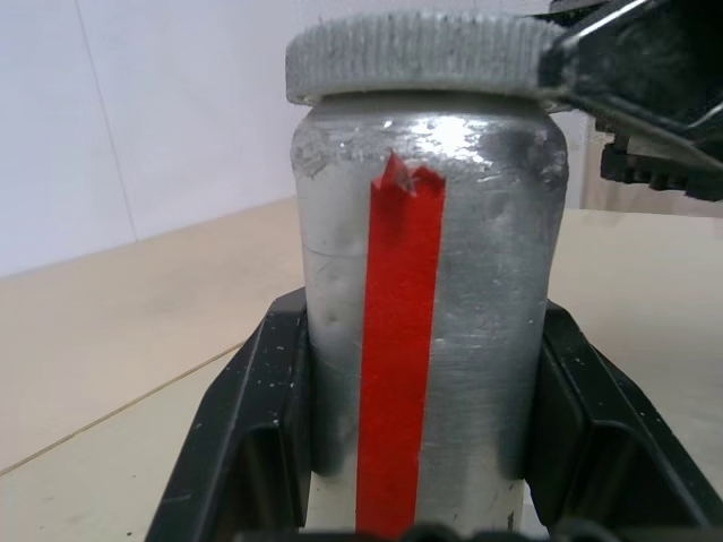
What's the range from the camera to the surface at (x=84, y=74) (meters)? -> Approx. 0.538 m
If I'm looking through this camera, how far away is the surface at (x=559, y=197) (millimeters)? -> Approx. 62 mm
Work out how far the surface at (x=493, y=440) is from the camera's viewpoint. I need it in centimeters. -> Approx. 6.8 cm
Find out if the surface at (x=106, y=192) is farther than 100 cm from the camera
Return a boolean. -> False
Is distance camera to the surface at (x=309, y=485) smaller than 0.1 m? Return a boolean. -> True
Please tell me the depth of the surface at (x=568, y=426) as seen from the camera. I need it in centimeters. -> Approx. 6.1 cm
